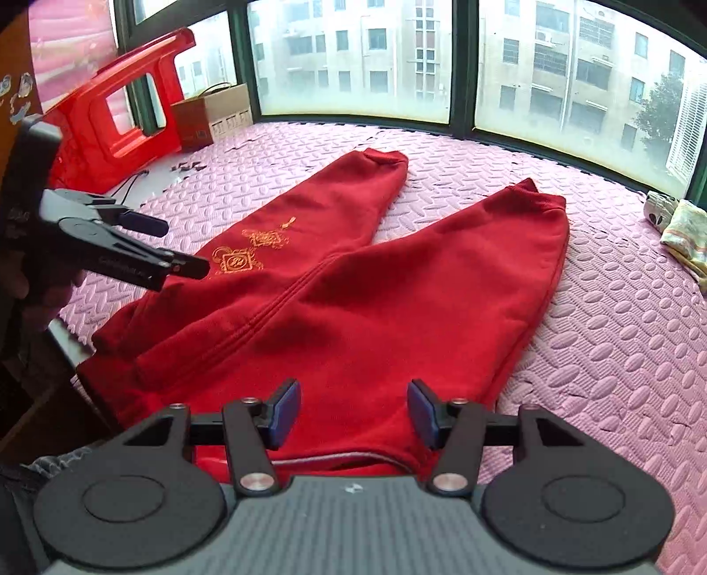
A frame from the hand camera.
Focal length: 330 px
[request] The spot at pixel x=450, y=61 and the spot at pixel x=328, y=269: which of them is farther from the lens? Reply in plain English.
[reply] My answer is the spot at pixel x=450, y=61.
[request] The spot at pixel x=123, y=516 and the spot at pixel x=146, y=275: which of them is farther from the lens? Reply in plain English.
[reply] My answer is the spot at pixel x=146, y=275.
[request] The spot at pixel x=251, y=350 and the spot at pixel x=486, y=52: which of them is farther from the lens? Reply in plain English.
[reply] My answer is the spot at pixel x=486, y=52.
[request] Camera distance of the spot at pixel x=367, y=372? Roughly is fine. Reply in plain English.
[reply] Around 0.20 m.
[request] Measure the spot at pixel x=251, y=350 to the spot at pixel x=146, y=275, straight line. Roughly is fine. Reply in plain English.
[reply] About 0.09 m.
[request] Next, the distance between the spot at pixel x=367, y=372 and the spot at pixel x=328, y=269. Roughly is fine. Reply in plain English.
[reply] About 0.08 m, straight-line.
